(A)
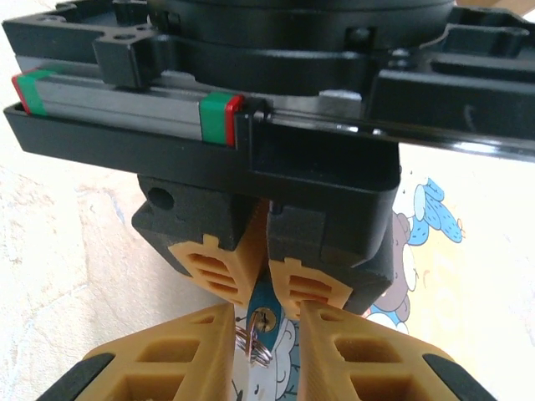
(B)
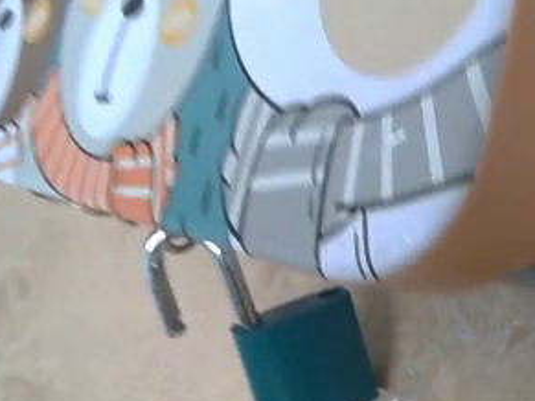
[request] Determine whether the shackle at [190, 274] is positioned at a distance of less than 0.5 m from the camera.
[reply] Yes.
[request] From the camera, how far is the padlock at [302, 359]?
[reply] Approx. 0.142 m.
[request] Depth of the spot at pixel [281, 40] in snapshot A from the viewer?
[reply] Approx. 0.044 m.
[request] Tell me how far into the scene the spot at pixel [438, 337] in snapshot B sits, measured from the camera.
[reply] Approx. 0.140 m.
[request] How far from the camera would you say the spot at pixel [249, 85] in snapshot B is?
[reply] Approx. 0.081 m.
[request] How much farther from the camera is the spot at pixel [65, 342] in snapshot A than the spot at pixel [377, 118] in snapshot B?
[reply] 0.078 m.
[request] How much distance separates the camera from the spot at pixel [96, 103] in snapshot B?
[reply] Approx. 0.108 m.
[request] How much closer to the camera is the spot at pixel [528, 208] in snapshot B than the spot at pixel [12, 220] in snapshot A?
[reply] 0.080 m.
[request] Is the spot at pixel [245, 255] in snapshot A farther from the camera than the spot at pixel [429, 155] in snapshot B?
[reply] Yes.
